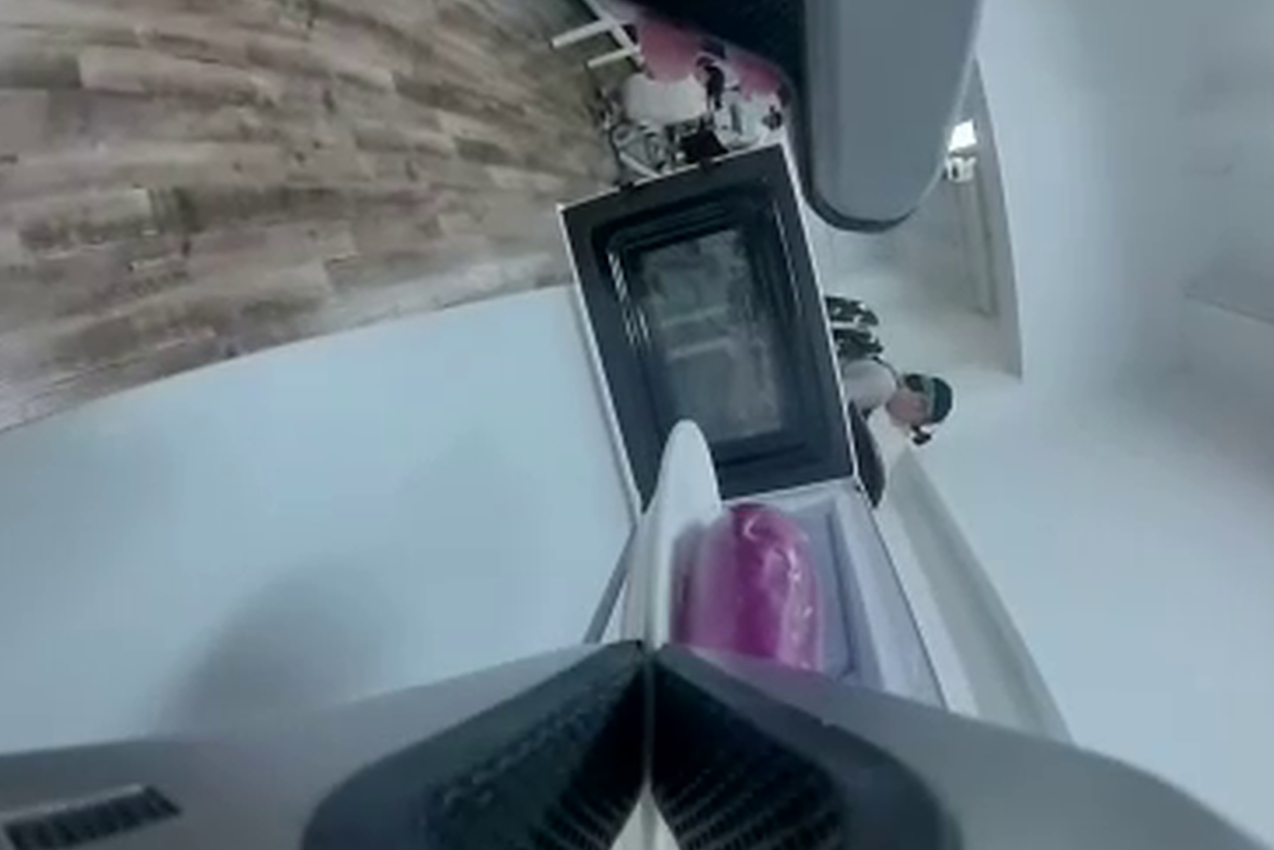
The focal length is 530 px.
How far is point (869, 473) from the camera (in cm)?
92.9
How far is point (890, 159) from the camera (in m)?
0.095
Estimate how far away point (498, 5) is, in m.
2.330
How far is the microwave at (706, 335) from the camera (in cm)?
55.3
